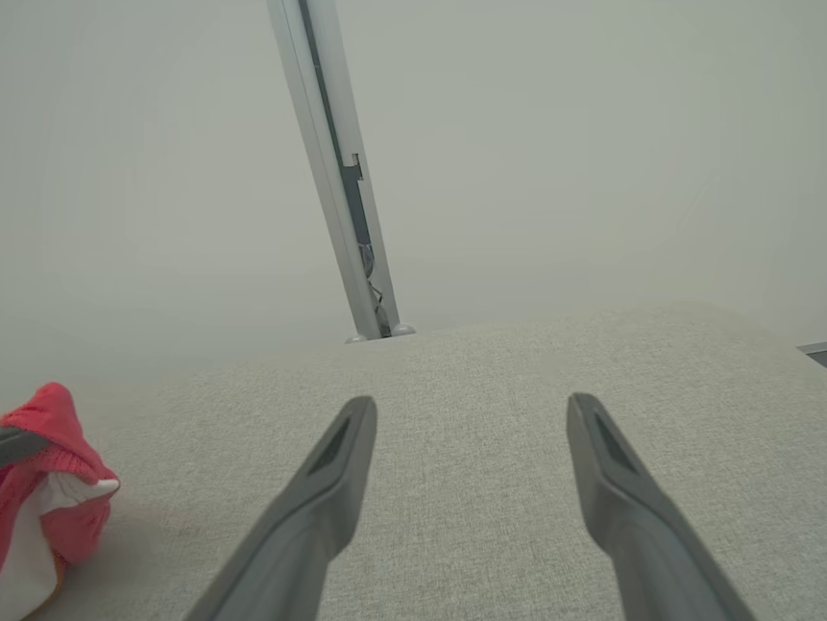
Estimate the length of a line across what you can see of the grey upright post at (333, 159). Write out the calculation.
Actual span ≈ 8.0 cm
Edges: (309, 165), (366, 151)
Apparent span = √((366 - 309)² + (165 - 151)²) = 59 px
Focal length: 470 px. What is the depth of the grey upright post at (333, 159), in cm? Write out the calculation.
Distance = focal length · actual span / apparent span = 470 · 8.0 / 59 = 63.7 cm
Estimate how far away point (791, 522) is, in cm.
22.5
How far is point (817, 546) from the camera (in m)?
0.213
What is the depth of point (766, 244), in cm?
77.2
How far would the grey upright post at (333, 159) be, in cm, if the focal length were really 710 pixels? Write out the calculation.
Distance = focal length · actual span / apparent span = 710 · 8.0 / 59 = 96.3 cm
